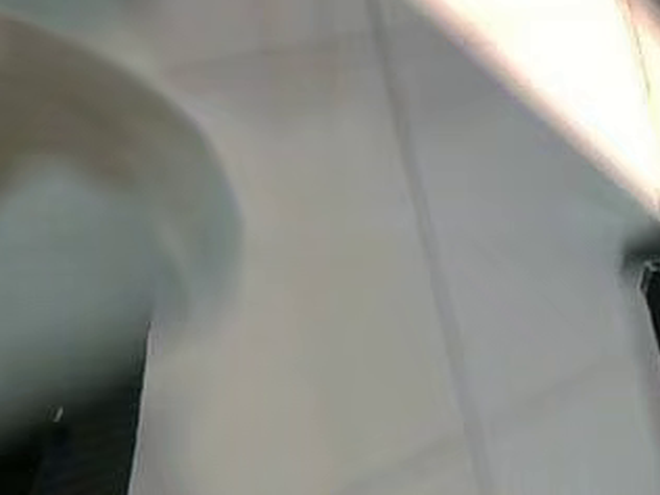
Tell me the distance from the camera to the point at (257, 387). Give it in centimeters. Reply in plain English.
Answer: In camera coordinates, the point at (257, 387) has a depth of 87.8 cm.
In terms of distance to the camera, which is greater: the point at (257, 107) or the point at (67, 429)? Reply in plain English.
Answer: Measured from the camera, the farther of the point at (257, 107) and the point at (67, 429) is the point at (257, 107).
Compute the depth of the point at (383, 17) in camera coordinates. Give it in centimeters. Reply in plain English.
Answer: The camera sees the point at (383, 17) at a depth of 95.4 cm.
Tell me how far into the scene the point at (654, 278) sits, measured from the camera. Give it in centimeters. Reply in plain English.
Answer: Judging by eye, the point at (654, 278) is 11.6 cm from the camera.
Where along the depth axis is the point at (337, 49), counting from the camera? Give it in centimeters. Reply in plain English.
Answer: The z-distance from the camera to the point at (337, 49) is 92.9 cm.
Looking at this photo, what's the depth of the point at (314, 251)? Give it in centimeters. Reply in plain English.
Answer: From the lens, the point at (314, 251) is about 90.8 cm away.
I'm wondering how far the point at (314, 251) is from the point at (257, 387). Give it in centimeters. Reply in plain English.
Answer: Taking depth into account, the point at (257, 387) and the point at (314, 251) are 15.3 cm apart.
